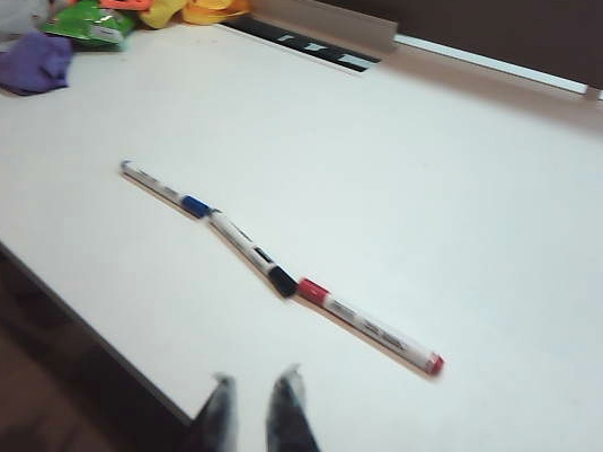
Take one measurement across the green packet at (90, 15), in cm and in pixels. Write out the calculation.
Actual span ≈ 8.6 cm
Opposite edges: (82, 43), (96, 0)
Apparent span = √((96 - 82)² + (43 - 0)²) = 45 px
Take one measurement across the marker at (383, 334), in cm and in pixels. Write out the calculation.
Actual span ≈ 14.0 cm
Opposite edges: (298, 285), (440, 368)
Apparent span = √((440 - 298)² + (368 - 285)²) = 164 px
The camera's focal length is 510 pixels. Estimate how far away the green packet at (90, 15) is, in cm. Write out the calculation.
Depth = focal length × actual span / apparent span = 510 × 8.6 / 45 = 97.5 cm
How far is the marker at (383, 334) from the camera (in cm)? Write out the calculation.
Depth = focal length × actual span / apparent span = 510 × 14.0 / 164 = 43.5 cm
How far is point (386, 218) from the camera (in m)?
0.565
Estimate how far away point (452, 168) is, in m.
0.637
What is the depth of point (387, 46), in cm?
90.2
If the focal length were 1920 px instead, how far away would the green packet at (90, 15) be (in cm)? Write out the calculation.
Depth = focal length × actual span / apparent span = 1920 × 8.6 / 45 = 366.9 cm
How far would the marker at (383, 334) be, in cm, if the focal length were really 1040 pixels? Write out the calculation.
Depth = focal length × actual span / apparent span = 1040 × 14.0 / 164 = 88.8 cm
